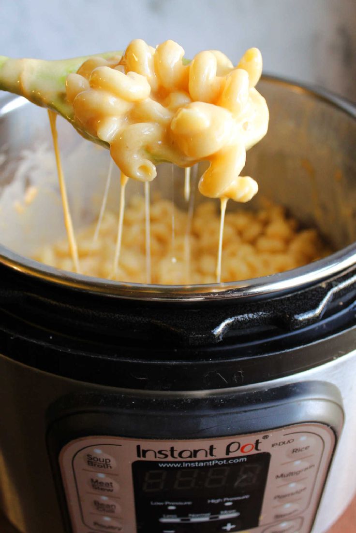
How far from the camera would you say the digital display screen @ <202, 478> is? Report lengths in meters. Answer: The camera is 0.459 meters from the digital display screen @ <202, 478>.
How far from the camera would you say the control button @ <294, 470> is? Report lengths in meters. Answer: The camera is 0.470 meters from the control button @ <294, 470>.
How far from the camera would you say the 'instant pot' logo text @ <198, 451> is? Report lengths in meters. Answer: The camera is 0.442 meters from the 'instant pot' logo text @ <198, 451>.
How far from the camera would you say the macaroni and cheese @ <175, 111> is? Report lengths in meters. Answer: The camera is 0.441 meters from the macaroni and cheese @ <175, 111>.
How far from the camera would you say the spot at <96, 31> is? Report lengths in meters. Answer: The camera is 0.736 meters from the spot at <96, 31>.
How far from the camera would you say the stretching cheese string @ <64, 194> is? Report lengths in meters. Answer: The camera is 0.532 meters from the stretching cheese string @ <64, 194>.
